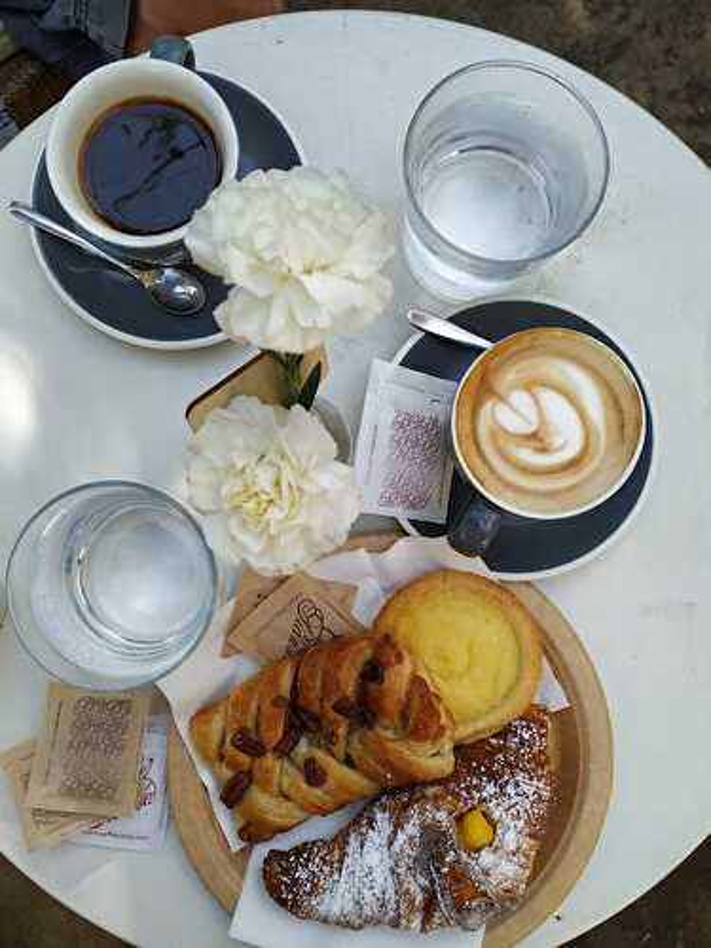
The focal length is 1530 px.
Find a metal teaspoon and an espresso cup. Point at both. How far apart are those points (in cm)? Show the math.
Metal teaspoon: pixel (152, 279), depth ≈ 72.7 cm
Espresso cup: pixel (543, 431), depth ≈ 71.8 cm
Gap in the image plane ≈ 19.9 cm
Depth gap = 72.7 - 71.8 = 0.9 cm
Distance = √(gap in the image plane² + depth gap²) = √(19.9² + 0.9²) = 19.9 cm
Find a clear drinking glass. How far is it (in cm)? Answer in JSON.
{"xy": [499, 175], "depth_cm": 76.8}
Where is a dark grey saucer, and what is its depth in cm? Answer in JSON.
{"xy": [122, 291], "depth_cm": 74.0}
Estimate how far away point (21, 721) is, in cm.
76.1
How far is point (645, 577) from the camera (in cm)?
76.6
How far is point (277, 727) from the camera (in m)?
0.73
